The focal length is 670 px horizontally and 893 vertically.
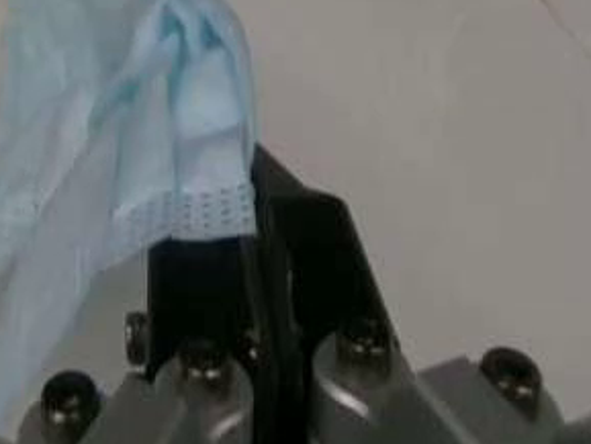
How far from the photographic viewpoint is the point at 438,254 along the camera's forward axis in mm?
208

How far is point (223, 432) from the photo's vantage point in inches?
3.38

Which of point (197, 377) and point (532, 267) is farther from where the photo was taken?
point (532, 267)

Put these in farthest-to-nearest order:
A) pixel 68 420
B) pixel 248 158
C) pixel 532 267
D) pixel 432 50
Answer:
pixel 432 50 > pixel 532 267 > pixel 248 158 > pixel 68 420

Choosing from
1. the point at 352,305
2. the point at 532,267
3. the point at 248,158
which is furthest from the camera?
the point at 532,267

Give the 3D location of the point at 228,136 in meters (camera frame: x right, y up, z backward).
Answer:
(-0.013, 0.012, -0.127)

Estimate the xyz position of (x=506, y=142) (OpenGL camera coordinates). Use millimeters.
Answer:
(67, 20, -234)

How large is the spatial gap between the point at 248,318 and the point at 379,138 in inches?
5.40

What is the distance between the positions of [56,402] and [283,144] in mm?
149

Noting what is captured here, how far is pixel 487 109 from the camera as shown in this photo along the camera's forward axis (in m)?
0.24

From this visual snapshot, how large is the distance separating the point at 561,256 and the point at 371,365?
0.449 ft

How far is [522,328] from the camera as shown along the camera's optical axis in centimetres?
19.9

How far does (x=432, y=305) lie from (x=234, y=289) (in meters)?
0.11

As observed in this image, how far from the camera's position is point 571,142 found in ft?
0.78

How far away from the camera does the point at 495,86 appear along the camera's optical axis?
0.25 m

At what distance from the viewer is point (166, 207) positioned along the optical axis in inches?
4.62

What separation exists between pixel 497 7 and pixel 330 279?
0.622 ft

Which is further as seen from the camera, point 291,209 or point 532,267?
point 532,267

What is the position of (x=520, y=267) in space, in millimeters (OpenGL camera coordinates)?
(64, -10, -210)

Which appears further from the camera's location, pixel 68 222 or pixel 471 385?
pixel 68 222

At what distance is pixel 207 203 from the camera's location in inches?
4.69

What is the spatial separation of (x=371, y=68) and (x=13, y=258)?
0.454 ft

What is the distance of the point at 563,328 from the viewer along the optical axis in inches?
7.92
